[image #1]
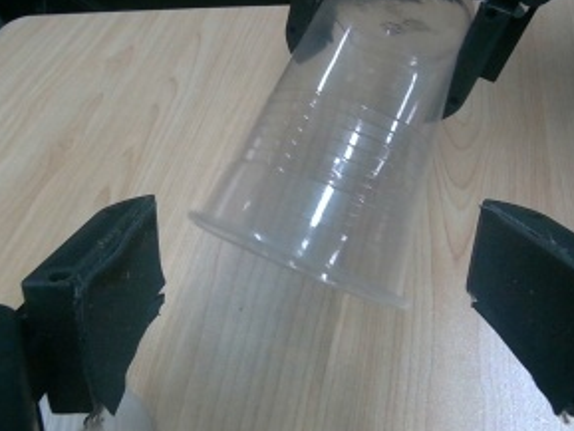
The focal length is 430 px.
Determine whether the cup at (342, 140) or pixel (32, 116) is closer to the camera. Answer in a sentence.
Of the cup at (342, 140) and pixel (32, 116), the one in front from the camera's view is the cup at (342, 140).

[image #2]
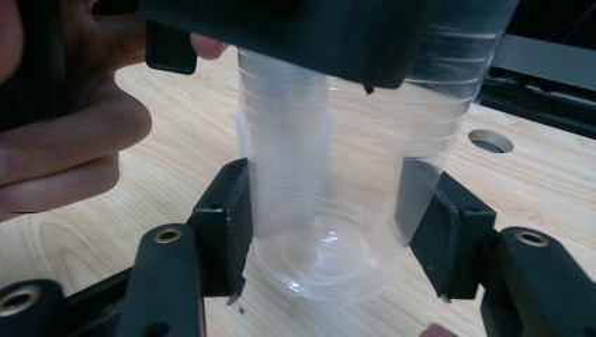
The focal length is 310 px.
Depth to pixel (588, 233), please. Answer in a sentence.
Pixel (588, 233) is at a depth of 26.3 centimetres.

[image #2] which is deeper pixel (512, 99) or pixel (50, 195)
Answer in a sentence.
From the camera's viewpoint, the farther of pixel (512, 99) and pixel (50, 195) is pixel (512, 99).

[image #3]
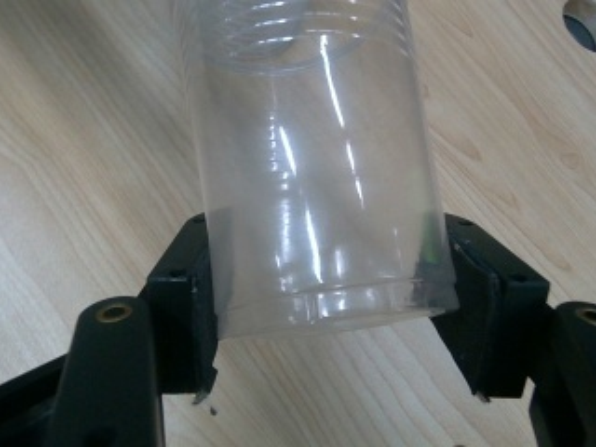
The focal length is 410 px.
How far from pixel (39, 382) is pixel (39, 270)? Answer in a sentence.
In the real scene, pixel (39, 270) and pixel (39, 382) are separated by 12.9 centimetres, point to point.

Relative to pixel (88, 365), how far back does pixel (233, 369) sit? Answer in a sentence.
Seen from the camera, pixel (233, 369) lies further off than pixel (88, 365) by about 12.7 centimetres.

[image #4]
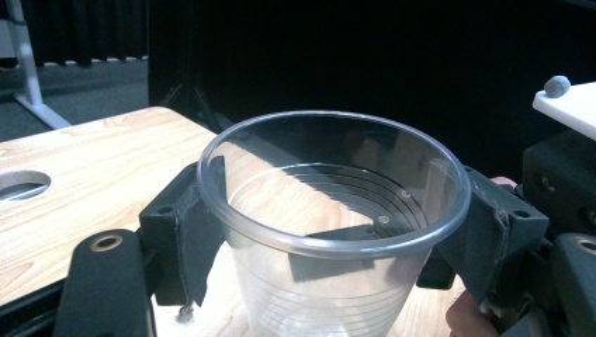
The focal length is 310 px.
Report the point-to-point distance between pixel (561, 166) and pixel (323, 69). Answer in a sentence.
Going straight from pixel (561, 166) to pixel (323, 69) covers 100.7 centimetres.

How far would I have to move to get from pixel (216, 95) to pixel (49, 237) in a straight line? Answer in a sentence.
As the crow flies, pixel (216, 95) to pixel (49, 237) is 121.6 centimetres.

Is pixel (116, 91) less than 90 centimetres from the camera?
no

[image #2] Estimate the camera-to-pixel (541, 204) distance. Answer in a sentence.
Pixel (541, 204) appears at a camera distance of 28.9 centimetres.

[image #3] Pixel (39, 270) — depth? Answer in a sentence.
Pixel (39, 270) sits 17.2 centimetres from the camera.

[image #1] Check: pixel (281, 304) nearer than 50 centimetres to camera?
yes

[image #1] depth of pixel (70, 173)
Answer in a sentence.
Seen from the camera, pixel (70, 173) lies at a depth of 30.3 centimetres.

